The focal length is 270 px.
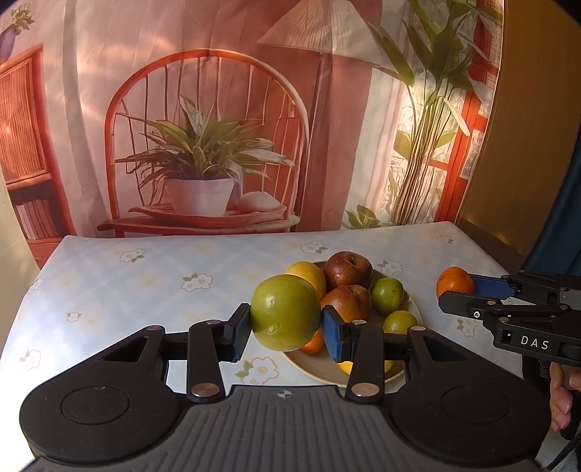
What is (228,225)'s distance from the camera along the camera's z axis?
544 mm

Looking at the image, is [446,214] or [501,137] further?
[446,214]

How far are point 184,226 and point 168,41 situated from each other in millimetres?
362

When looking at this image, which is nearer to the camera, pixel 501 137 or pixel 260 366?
pixel 260 366

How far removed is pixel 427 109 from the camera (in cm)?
46.6

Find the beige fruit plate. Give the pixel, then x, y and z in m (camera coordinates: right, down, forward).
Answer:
(319,367), at (0.035, 0.127, 0.264)

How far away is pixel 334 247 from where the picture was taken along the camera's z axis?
0.46 metres

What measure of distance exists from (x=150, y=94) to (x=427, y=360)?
19.10 inches

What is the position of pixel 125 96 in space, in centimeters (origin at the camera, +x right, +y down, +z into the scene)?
(-26.8, -24.9, 34.8)

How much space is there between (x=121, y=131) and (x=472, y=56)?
2.436ft

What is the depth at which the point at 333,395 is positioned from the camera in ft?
0.19

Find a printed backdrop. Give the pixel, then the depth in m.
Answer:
(218, 127), 0.424 m

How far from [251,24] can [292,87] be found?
13.4cm

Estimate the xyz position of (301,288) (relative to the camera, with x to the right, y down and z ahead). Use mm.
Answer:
(8, 21, 132)

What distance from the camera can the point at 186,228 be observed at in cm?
53.5

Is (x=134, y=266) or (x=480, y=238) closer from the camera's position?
(x=134, y=266)

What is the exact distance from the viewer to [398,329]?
260 mm

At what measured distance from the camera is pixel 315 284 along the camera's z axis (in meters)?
0.31

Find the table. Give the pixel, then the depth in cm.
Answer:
(109, 291), 32.7 cm

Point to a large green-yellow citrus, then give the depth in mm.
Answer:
(285, 312), 125 mm

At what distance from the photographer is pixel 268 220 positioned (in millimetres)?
563
